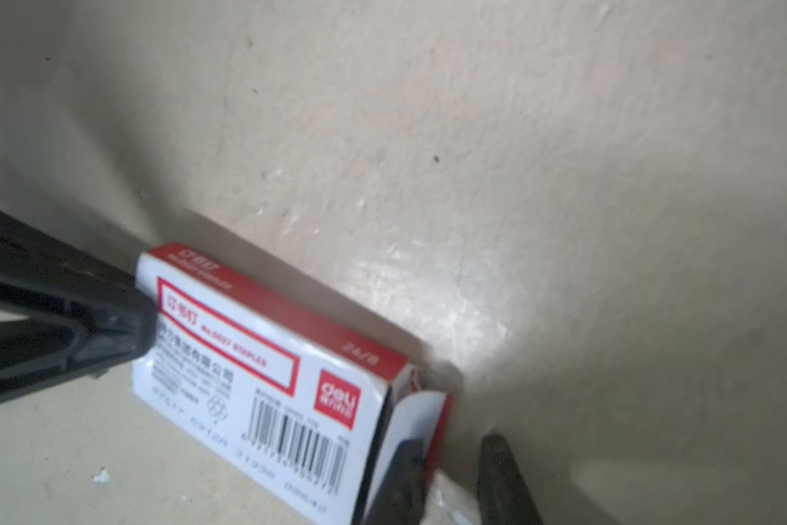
**Question:** Sideways distance, fingertips to the box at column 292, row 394?
**Answer:** Left 3.4 centimeters.

**Question:** Along the approach direction, how far must the gripper still advance to reach the box?
**Answer:** 1.2 centimeters.

